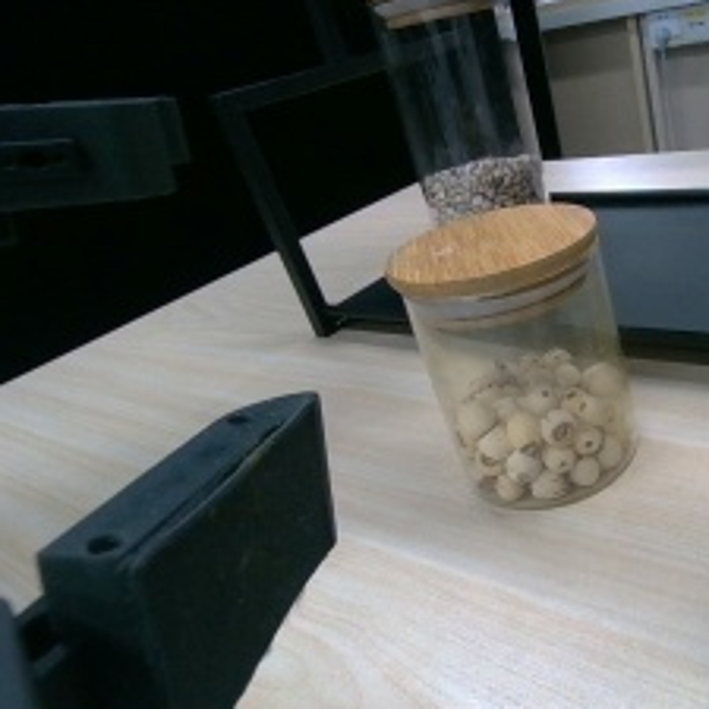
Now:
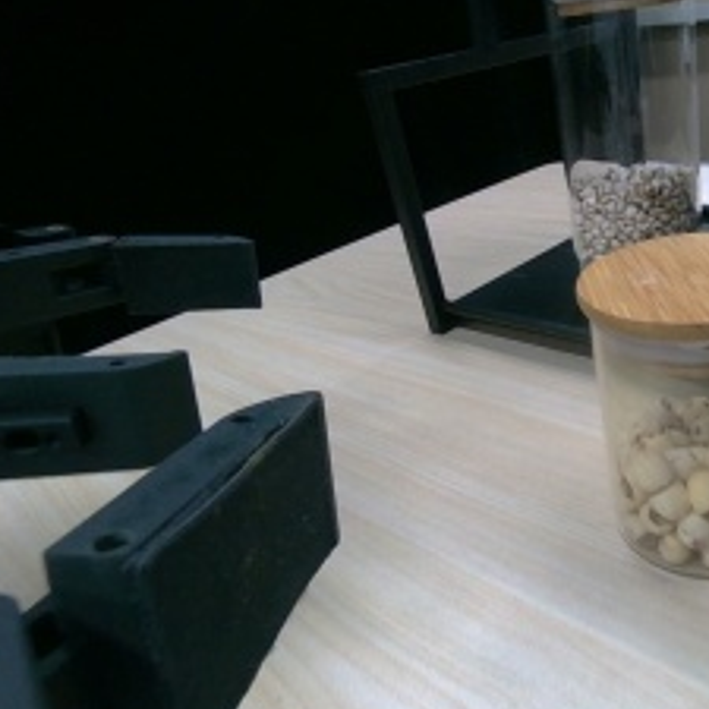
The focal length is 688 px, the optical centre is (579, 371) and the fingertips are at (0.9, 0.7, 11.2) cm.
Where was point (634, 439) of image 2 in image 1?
[468, 397]
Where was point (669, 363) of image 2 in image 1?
[461, 319]
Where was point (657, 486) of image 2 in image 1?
[481, 431]
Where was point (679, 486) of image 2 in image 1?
[500, 429]
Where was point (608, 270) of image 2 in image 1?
[416, 247]
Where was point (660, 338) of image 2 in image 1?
[445, 296]
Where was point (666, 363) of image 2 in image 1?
[459, 319]
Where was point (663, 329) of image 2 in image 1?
[444, 287]
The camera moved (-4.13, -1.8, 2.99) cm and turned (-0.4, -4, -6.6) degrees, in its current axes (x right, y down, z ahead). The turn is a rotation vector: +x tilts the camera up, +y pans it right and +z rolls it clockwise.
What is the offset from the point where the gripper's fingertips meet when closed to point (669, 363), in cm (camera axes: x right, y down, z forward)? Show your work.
In image 1: (461, 319)
Lens distortion: small
Without the rotation = (461, 319) rotated by (0.4, 4, 6.6) degrees = (517, 304)
Parallax in x = 517 - 669 = -152 px
Pixels from centre = 517 - 579 = -62 px
Depth = (focal length × move right - pixels from centre × move ahead) / parallax = (688 × (-4.13) - (-62) × 2.99) / (-152) = (-2841.44 - (-185.38)) / (-152) = -2656.06 / (-152) = 17.5 cm
Right of the camera = (x - centre x) × depth / focal length = (669 - 579) × 17.5 / 688 = 2.3 cm
Down from the camera = (y - centre y) × depth / focal length = (363 - 371) × 17.5 / 688 = -0.2 cm
Offset = (right, down, depth) - fingertips = (2.3, -0.2, 17.5) - (0.9, 0.7, 11.2) = (1.4, -0.9, 6.3) cm
Is that point where the fingertips would close? no
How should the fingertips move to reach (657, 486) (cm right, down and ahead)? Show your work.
In image 1: (481, 431)
Lens distortion: small
Without the rotation = (481, 431) rotated by (0.4, 4, 6.6) degrees = (524, 417)
Parallax in x = 524 - 657 = -133 px
Pixels from centre = 524 - 579 = -55 px
Depth = (focal length × move right - pixels from centre × move ahead) / parallax = (688 × (-4.13) - (-55) × 2.99) / (-133) = (-2841.44 - (-164.45)) / (-133) = -2676.99 / (-133) = 20.1 cm
Right of the camera = (x - centre x) × depth / focal length = (657 - 579) × 20.1 / 688 = 2.3 cm
Down from the camera = (y - centre y) × depth / focal length = (486 - 371) × 20.1 / 688 = 3.4 cm
Offset = (right, down, depth) - fingertips = (2.3, 3.4, 20.1) - (0.9, 0.7, 11.2) = (1.4, 2.7, 8.9) cm
Is that point where the fingertips would close? no
